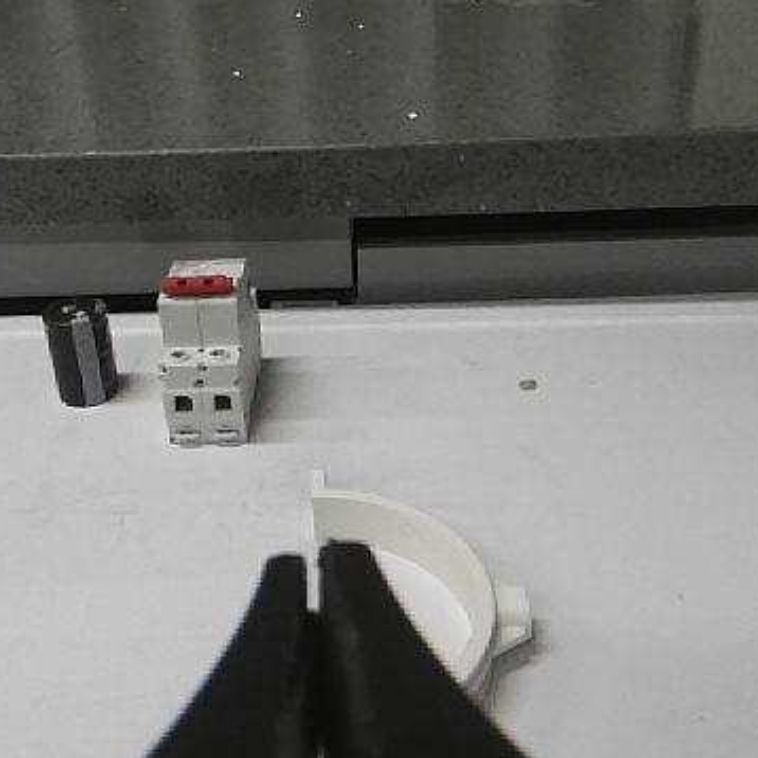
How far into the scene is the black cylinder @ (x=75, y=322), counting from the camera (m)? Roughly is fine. roughly 0.49 meters
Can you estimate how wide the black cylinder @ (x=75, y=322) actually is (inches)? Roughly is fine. roughly 1 inch
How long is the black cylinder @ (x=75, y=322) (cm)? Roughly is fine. roughly 5 centimeters
